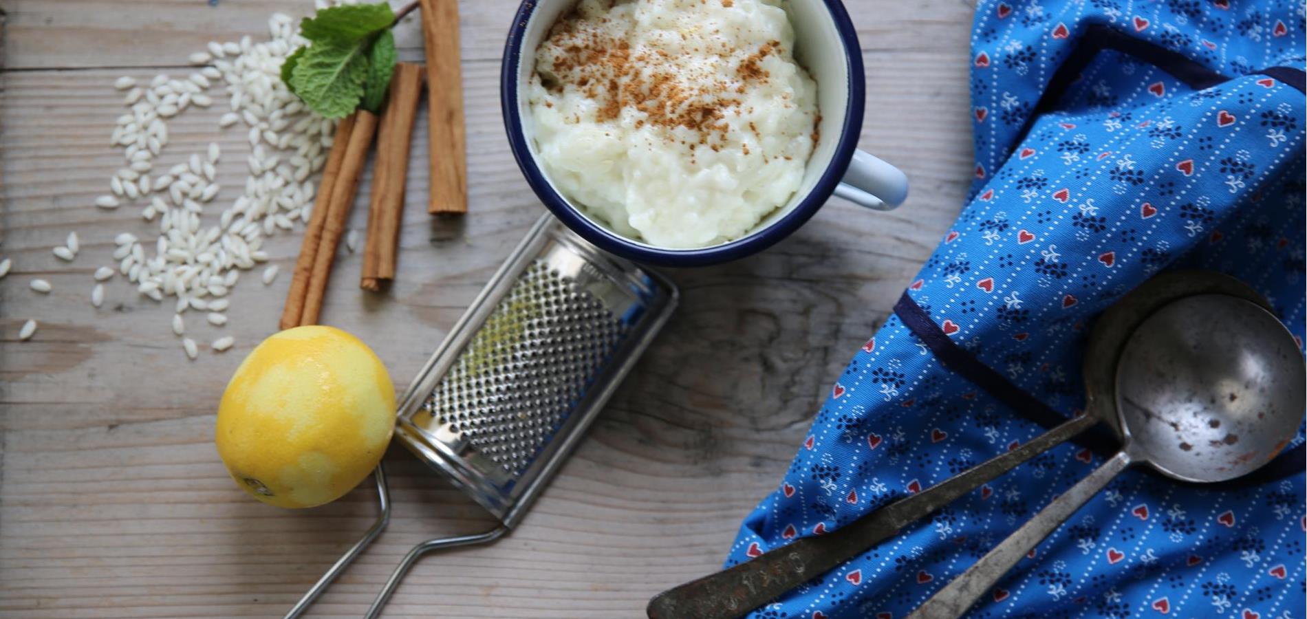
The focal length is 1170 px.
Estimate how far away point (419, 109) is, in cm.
44.7
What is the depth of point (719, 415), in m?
0.443
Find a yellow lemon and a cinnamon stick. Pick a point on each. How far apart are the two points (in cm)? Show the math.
Yellow lemon: pixel (306, 417), depth ≈ 38.7 cm
Cinnamon stick: pixel (391, 175), depth ≈ 43.7 cm
Gap in the image plane ≈ 8.8 cm
Depth gap = 43.7 − 38.7 = 5.0 cm
Total distance = √(gap in the image plane² + depth gap²) = √(8.8² + 5.0²) = 10.1 cm
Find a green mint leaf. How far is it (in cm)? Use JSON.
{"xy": [379, 72], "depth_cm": 43.4}
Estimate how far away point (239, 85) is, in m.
0.446
